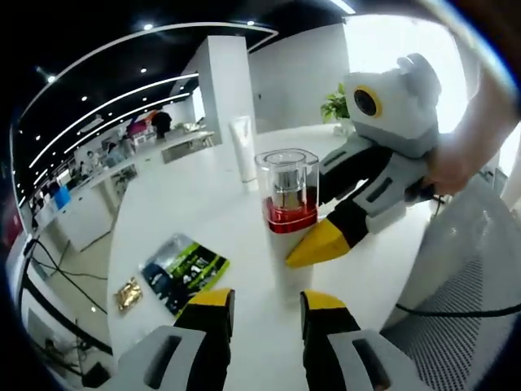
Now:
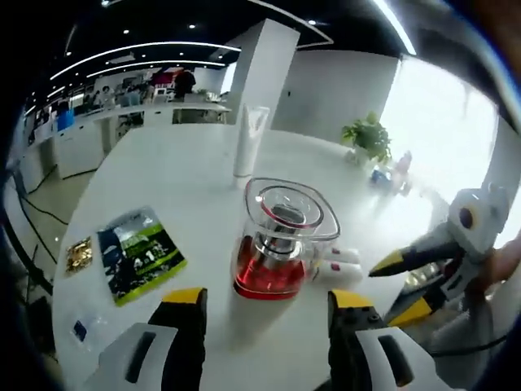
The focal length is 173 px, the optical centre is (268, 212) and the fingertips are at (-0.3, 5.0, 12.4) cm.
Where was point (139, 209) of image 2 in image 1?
[171, 238]
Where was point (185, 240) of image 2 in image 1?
[221, 246]
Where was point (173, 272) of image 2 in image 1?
[221, 273]
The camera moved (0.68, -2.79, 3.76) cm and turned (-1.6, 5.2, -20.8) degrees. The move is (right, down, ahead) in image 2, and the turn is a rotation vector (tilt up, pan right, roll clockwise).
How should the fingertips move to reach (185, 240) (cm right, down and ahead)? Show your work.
In image 1: (221, 246)
Lens distortion: too large to triangulate
Estimated depth ≈ 23.1 cm
Right of the camera ≈ -12.3 cm
Down from the camera ≈ 4.2 cm
Offset = (right, down, depth) − fingertips = (-12.3, 4.2, 23.1) − (-0.3, 5.0, 12.4) = (-12.0, -0.8, 10.7) cm
Between the fingers? no
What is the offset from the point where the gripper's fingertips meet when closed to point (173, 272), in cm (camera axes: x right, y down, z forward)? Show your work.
In image 1: (221, 273)
Lens distortion: too large to triangulate
Estimated depth ≈ 18.6 cm
Right of the camera ≈ -12.1 cm
Down from the camera ≈ 7.6 cm
Offset = (right, down, depth) − fingertips = (-12.1, 7.6, 18.6) − (-0.3, 5.0, 12.4) = (-11.8, 2.6, 6.2) cm
Between the fingers? no
